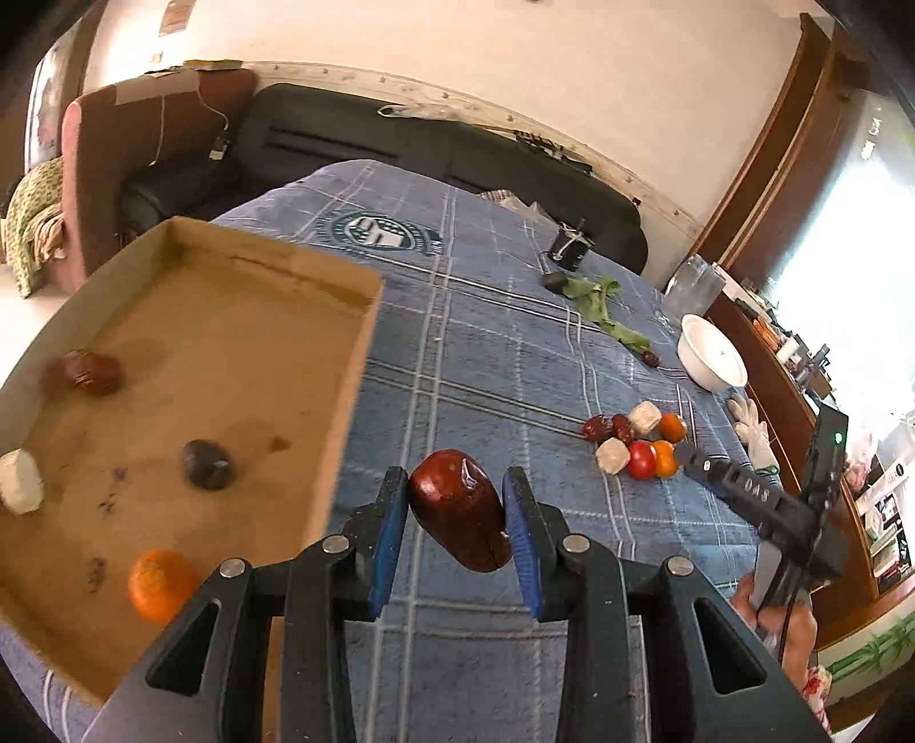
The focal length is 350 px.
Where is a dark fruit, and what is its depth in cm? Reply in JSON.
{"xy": [207, 464], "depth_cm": 12.7}
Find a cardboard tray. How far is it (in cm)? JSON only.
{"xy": [349, 400], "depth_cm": 17.1}
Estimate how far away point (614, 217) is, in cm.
119.2
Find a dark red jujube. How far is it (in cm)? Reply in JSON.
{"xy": [458, 518], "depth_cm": 10.7}
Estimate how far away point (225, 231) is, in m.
0.214
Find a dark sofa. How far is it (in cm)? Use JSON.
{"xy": [401, 143], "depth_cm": 107.9}
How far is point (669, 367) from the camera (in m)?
0.435
